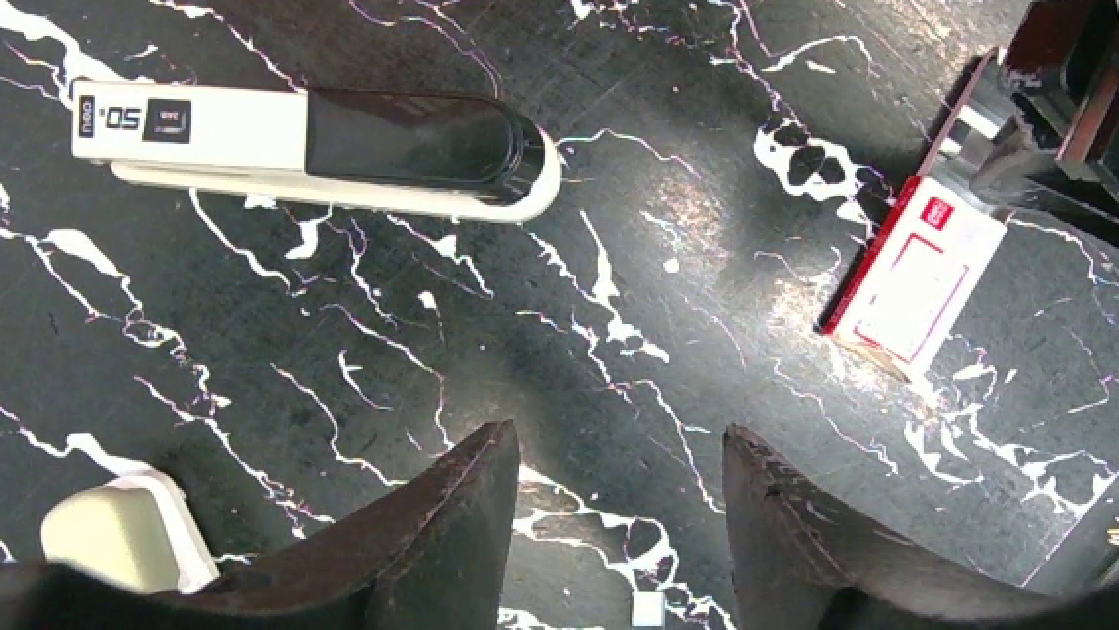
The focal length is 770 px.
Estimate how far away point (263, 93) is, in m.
0.22
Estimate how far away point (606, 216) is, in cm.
28.3
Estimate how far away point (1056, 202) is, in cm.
24.3
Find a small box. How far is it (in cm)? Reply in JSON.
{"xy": [896, 309], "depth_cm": 28.4}
